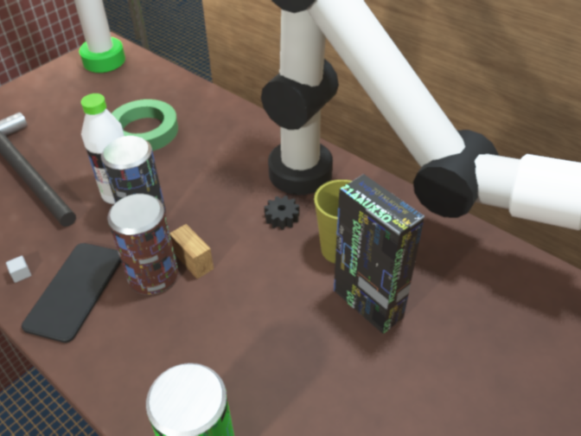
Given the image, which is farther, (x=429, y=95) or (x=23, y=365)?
(x=23, y=365)

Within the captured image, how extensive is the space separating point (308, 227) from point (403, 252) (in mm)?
239

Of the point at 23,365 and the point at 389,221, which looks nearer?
the point at 389,221

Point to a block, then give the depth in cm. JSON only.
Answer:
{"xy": [192, 251], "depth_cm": 76.8}

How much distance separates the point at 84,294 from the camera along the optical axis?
0.764 meters

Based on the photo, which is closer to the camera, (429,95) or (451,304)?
(429,95)

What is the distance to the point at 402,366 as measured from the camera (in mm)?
697

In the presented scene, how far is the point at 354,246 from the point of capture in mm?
680

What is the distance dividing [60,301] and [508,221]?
834 mm

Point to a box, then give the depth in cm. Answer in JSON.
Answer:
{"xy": [375, 251], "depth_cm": 65.1}

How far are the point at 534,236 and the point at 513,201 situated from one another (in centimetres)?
53.6

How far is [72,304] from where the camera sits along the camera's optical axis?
754 mm

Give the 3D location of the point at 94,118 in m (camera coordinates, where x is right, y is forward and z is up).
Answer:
(-0.260, 0.797, 0.132)

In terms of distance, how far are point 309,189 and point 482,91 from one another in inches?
15.33

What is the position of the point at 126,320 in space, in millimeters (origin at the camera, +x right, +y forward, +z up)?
(-203, 745, -127)

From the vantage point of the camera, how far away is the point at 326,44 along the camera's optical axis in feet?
4.066

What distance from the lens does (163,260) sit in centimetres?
73.9

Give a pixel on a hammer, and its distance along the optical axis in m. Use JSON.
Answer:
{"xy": [18, 163], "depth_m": 0.921}

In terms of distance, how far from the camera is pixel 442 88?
3.645ft

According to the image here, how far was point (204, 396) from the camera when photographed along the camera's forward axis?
55.3cm
